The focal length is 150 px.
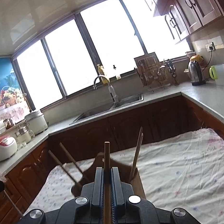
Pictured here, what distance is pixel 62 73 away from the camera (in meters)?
2.09

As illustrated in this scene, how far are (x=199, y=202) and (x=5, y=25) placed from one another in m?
2.21

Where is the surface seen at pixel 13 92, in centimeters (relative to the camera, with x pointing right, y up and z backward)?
(-154.4, 36.7, -195.5)

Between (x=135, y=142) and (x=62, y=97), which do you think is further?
(x=62, y=97)

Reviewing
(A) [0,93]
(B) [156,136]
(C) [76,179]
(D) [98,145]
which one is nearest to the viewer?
(C) [76,179]

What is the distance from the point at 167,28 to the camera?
5.159 feet

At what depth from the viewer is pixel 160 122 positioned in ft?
4.23

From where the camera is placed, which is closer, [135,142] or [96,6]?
[135,142]

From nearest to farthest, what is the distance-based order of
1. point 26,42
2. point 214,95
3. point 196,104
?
point 214,95
point 196,104
point 26,42

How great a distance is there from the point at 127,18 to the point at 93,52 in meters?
0.69

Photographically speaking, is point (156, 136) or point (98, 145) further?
point (98, 145)

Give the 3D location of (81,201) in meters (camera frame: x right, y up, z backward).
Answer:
(-0.017, -0.049, -0.070)

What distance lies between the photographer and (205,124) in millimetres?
763

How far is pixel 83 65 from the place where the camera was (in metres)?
2.01

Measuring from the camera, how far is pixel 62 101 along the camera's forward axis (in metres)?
2.07

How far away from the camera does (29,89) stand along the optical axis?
2.23 m

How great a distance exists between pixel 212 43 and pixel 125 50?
1.11 m

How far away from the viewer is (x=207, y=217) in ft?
0.69

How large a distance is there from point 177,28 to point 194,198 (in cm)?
154.4

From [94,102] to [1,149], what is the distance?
127.9cm

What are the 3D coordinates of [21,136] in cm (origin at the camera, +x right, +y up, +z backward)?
(-102.7, -25.5, -144.2)

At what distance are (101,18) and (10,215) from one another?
2.43 m

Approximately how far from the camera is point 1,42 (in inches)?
59.76
